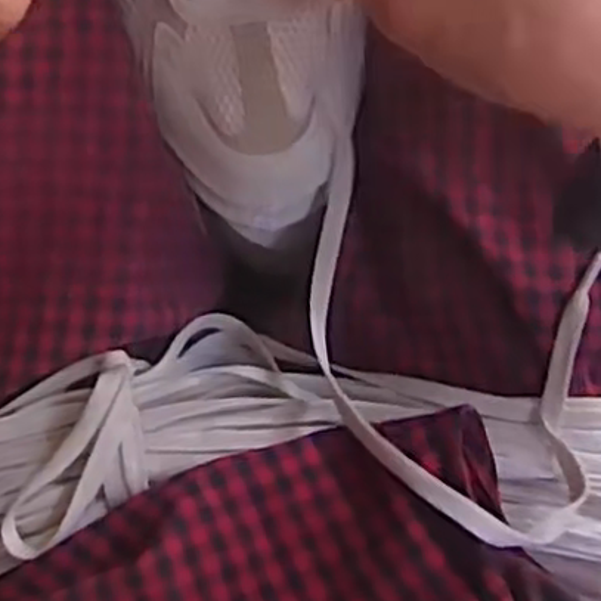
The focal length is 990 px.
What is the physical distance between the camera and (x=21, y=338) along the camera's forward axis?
375 millimetres

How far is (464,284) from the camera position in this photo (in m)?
0.385

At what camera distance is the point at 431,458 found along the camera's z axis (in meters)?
0.328

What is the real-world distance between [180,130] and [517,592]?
0.694ft

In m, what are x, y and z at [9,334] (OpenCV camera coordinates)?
(-0.112, 0.013, 0.374)

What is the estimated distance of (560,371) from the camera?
1.210 ft

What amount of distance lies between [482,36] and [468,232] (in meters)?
0.103

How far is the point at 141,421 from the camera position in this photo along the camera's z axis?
1.190ft

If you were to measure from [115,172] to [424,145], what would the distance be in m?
0.118

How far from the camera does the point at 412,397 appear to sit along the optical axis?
1.245ft

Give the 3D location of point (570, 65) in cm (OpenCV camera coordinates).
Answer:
(7.3, -6.3, 27.2)

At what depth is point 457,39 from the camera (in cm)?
28.0

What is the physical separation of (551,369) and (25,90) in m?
0.221

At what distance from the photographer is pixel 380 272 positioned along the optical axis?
39.9 centimetres

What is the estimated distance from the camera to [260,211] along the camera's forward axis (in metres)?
0.405

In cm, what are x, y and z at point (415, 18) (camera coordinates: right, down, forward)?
(3.3, -8.0, 28.3)

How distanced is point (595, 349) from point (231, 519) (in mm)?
150

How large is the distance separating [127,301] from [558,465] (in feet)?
0.564
